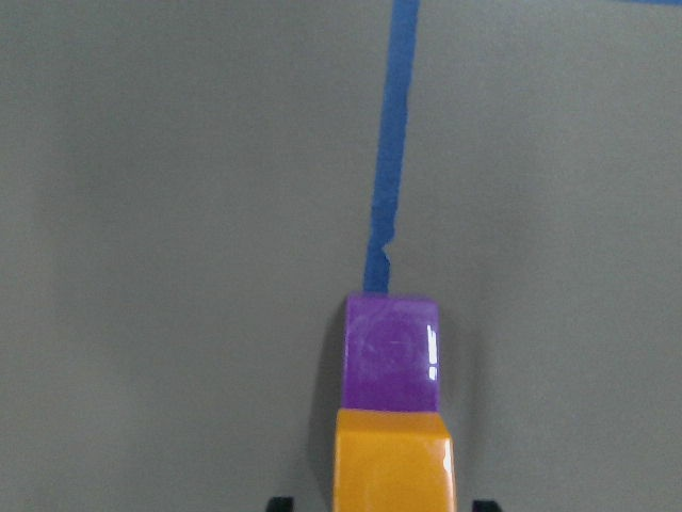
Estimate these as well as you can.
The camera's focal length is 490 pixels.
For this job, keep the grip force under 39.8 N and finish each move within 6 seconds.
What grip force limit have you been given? My grip force must stay under 39.8 N.
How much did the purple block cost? I can't tell the purple block's price from a photo.
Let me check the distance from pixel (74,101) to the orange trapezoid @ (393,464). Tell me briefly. Straight-line distance, pixel (74,101) to the orange trapezoid @ (393,464): 17.5 cm.
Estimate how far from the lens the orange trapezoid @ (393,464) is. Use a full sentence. Measured from the camera, the orange trapezoid @ (393,464) is 13.3 cm away.
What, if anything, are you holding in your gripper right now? Nothing that I can see
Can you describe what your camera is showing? An orange block and a purple block sit next to each other on a plain grey surface with strips of blue on it, and two dark tips show at the bottom edge.
